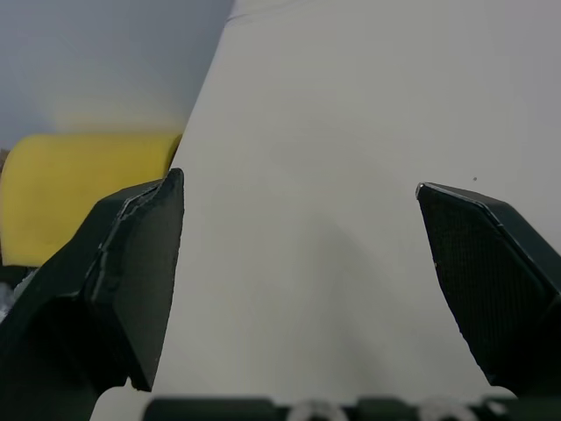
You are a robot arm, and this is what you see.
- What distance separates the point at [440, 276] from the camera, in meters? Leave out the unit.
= 0.088
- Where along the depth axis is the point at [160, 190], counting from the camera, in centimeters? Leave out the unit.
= 7.9
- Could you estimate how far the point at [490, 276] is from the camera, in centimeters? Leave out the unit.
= 6.8
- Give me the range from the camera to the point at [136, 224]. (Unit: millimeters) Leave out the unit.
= 64
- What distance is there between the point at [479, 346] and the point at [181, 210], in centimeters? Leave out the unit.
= 7.8
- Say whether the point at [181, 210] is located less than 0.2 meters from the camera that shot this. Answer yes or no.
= yes
